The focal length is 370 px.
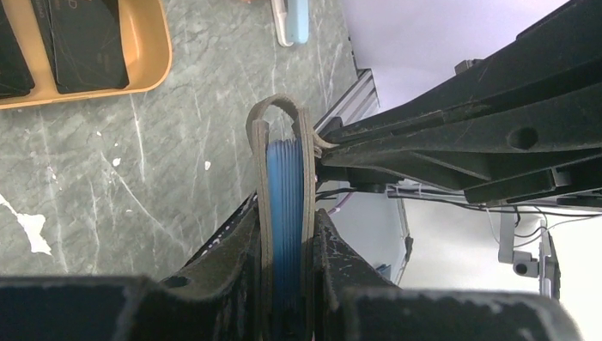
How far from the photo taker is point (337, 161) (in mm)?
166

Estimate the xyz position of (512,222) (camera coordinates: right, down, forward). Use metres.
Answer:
(0.479, 0.117, 0.824)

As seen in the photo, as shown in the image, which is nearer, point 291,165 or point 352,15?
point 291,165

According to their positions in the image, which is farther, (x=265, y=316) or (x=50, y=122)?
(x=50, y=122)

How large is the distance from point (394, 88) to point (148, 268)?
0.619m

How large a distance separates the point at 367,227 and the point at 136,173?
1.845 ft

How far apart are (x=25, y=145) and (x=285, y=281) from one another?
26.5 cm

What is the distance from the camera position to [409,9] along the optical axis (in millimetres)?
685

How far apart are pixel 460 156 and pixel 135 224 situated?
300 mm

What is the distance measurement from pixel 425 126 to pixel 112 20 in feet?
0.950

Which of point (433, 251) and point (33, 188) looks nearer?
point (33, 188)

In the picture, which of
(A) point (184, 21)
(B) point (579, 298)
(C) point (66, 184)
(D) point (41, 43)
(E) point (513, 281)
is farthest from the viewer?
(E) point (513, 281)

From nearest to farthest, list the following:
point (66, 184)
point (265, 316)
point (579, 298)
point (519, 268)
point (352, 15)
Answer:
point (265, 316), point (66, 184), point (352, 15), point (519, 268), point (579, 298)

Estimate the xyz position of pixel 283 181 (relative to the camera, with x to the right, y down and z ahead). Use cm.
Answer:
(-0.5, 0.3, 11.0)

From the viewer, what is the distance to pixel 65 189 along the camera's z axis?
299mm

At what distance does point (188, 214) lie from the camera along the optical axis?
0.403m

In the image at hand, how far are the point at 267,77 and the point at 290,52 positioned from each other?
0.238ft

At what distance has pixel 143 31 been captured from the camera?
1.093 ft

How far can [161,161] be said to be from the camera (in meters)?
0.373

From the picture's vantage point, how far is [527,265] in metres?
0.800

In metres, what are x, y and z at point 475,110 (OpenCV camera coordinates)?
(0.071, -0.024, 0.147)

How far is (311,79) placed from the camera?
1.978 feet

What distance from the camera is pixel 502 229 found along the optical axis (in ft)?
2.749
